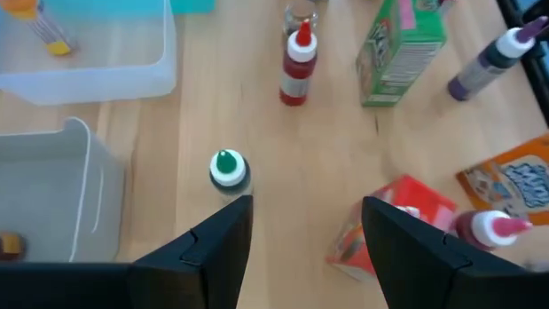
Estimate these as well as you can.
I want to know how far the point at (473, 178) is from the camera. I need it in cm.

Approximately 31.2 centimeters.

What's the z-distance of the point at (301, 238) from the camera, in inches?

Approximately 11.9 inches.

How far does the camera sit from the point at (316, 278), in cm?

Approximately 29.0 centimeters.

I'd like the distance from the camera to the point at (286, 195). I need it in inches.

Approximately 12.5 inches.

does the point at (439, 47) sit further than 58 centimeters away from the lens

No.

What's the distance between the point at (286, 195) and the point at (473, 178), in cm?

Approximately 21.0 centimeters.

